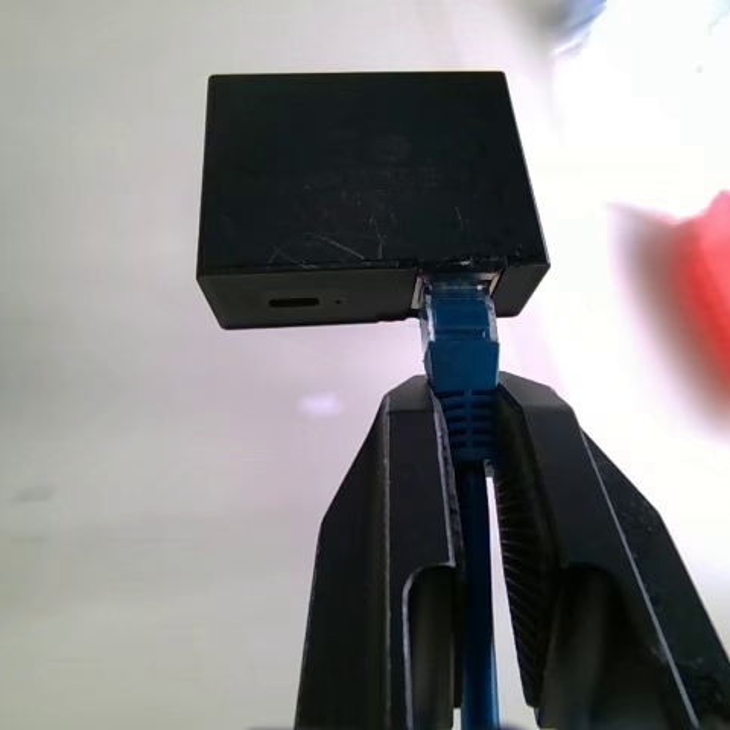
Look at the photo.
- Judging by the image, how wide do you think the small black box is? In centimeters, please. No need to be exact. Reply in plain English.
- roughly 5 cm
